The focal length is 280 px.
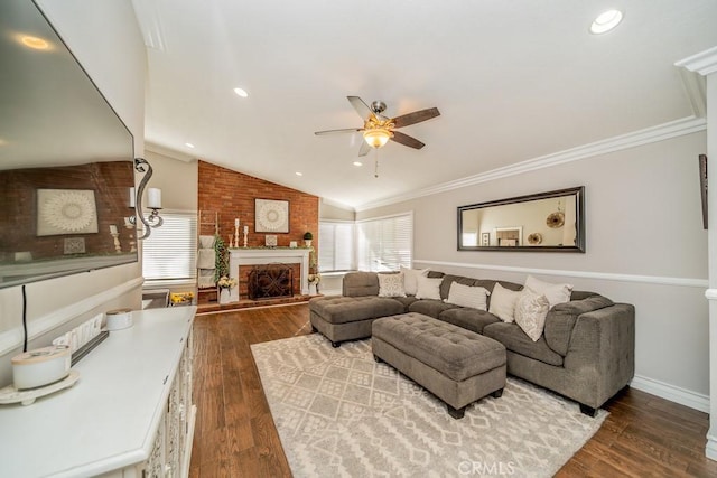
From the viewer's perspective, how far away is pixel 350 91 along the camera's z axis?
2.62 m

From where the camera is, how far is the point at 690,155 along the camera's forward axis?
2285 millimetres

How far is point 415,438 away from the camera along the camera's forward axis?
6.15ft

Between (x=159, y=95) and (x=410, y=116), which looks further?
(x=159, y=95)

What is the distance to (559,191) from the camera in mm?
3076

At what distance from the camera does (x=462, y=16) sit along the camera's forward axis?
5.69ft

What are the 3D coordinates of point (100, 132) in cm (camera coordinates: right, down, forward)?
(-118, -49, 126)

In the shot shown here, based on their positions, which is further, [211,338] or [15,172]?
[211,338]

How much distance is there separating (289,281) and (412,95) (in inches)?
193

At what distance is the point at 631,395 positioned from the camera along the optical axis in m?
2.43

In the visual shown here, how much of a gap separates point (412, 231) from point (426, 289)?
151cm

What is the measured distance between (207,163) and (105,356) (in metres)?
5.56

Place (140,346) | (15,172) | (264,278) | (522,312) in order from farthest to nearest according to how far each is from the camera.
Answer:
1. (264,278)
2. (522,312)
3. (140,346)
4. (15,172)

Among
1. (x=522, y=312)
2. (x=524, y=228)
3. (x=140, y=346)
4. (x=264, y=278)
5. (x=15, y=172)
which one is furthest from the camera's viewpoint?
(x=264, y=278)

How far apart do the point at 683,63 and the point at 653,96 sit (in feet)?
1.34

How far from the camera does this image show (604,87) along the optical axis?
7.00ft

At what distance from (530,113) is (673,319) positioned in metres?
2.16

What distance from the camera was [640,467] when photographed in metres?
1.66

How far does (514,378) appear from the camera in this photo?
2.69m

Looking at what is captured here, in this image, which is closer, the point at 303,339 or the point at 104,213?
the point at 104,213

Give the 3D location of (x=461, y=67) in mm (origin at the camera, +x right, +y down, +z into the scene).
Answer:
(798, -1334, 2158)

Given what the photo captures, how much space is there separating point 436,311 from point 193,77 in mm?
3821

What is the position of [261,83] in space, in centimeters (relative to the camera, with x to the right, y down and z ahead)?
(-96, -154, 274)
